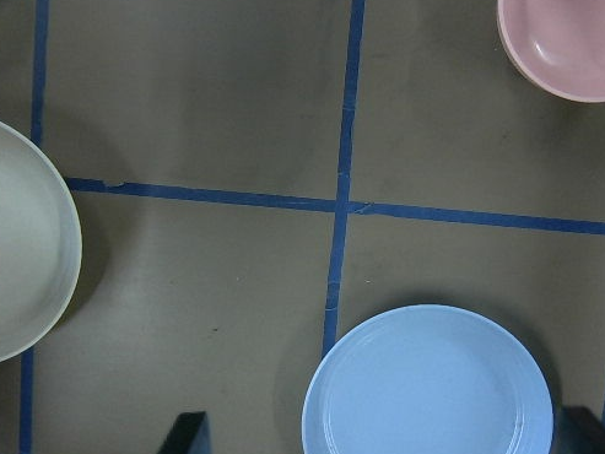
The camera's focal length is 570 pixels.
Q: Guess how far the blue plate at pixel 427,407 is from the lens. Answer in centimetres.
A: 47.1
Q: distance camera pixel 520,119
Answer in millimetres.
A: 441
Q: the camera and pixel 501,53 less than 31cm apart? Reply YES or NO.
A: NO
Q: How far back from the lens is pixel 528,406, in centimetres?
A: 45.6
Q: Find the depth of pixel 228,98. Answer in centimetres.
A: 45.4
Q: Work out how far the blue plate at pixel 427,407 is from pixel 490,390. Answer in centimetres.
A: 5.3
